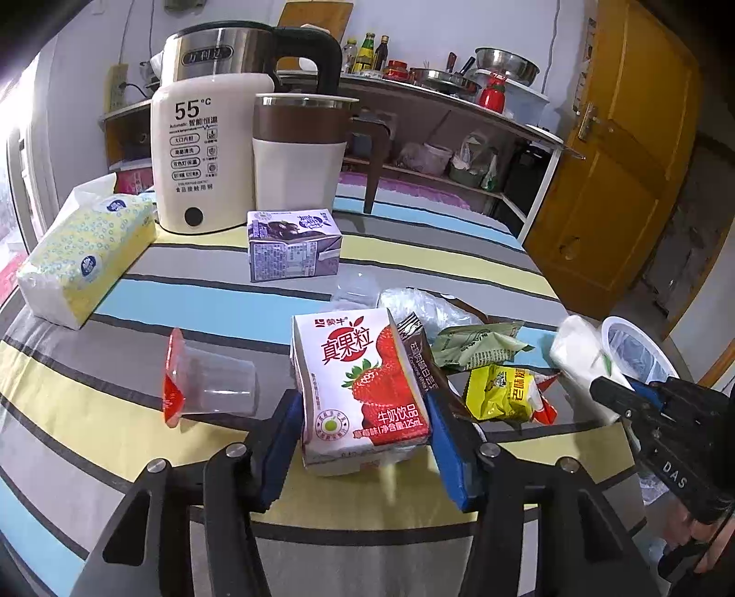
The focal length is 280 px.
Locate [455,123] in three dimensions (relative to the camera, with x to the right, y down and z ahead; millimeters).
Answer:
(406, -883, 992)

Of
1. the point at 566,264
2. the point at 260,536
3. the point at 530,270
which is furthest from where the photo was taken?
the point at 566,264

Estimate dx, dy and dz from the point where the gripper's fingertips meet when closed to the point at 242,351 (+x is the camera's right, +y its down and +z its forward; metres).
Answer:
(-0.073, -0.016, 0.027)

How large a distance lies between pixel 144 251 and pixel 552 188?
4.109ft

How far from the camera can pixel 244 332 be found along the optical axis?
0.168m

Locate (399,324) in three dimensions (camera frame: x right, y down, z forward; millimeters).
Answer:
(21, 2, 172)

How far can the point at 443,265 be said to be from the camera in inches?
10.54

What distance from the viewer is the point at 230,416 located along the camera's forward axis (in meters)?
0.128

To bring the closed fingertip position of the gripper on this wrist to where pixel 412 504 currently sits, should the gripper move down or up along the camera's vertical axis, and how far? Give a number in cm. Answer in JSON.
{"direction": "down", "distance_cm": 5.2}

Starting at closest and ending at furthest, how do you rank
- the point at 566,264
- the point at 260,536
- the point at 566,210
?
the point at 260,536 < the point at 566,210 < the point at 566,264

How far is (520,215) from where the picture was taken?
90.3 centimetres

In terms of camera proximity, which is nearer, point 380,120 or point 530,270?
point 530,270

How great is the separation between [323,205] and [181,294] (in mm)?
143

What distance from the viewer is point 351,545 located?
3.71 inches

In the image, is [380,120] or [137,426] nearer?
[137,426]

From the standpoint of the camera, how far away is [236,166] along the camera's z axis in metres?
0.211

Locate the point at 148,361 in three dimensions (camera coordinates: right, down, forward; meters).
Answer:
(-0.134, 0.025, 0.136)

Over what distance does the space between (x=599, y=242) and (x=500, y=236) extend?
1.114 meters

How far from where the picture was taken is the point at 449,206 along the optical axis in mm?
396

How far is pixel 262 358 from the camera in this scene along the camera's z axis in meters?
0.157

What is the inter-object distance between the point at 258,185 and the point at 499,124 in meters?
0.903

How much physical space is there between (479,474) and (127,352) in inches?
7.90

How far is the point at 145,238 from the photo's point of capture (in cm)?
20.2

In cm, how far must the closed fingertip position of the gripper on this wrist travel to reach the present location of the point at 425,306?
7.4

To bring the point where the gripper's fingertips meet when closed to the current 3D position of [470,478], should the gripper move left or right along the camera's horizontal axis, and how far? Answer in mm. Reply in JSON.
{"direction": "right", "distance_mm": 30}

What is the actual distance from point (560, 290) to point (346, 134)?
138.4cm
